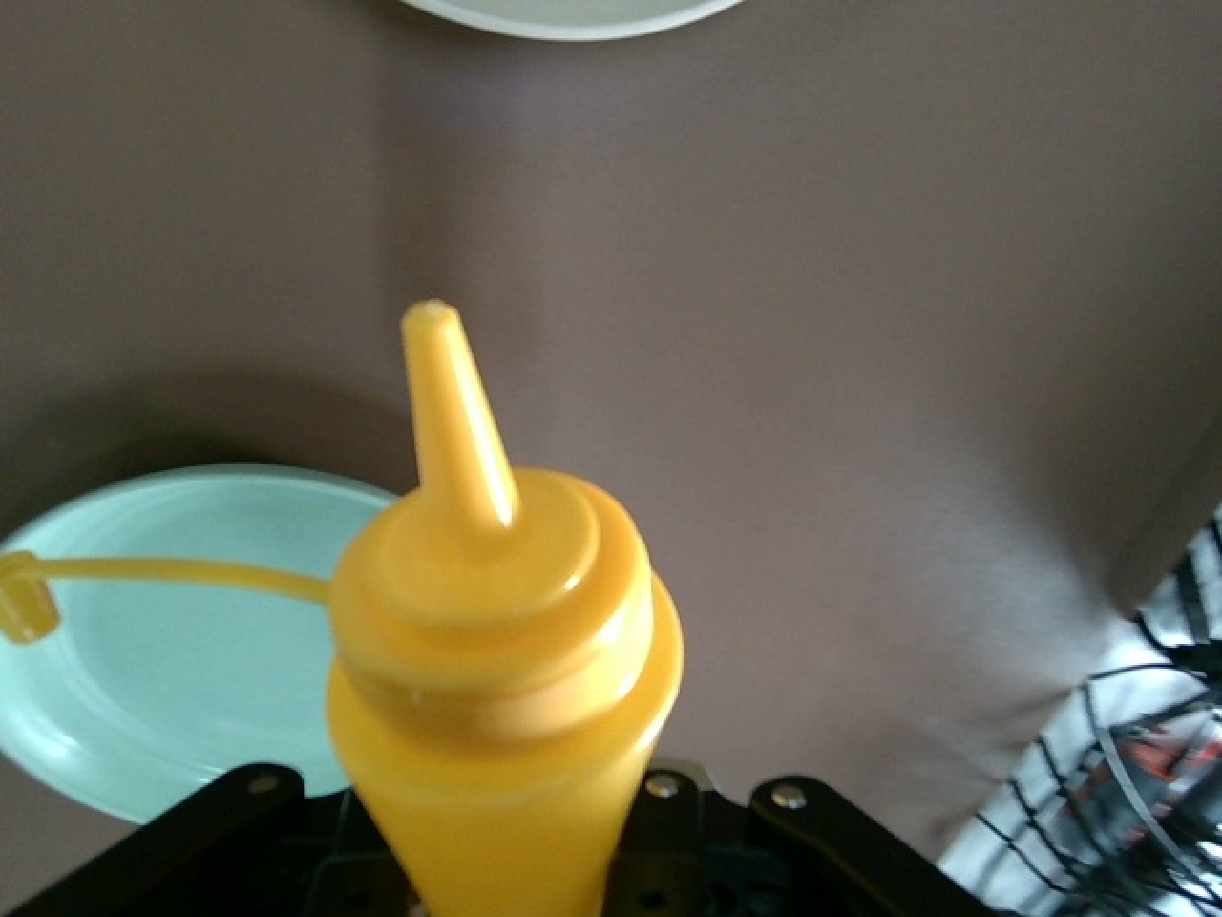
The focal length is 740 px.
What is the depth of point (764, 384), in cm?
27.5
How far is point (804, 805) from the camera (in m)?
0.11
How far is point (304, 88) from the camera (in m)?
0.20
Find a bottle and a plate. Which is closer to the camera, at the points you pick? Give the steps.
Bottle: at (503, 688), depth ≈ 10.3 cm
Plate: at (163, 686), depth ≈ 29.4 cm
Compare the depths: 10.3 < 29.4
Closer to the camera: bottle
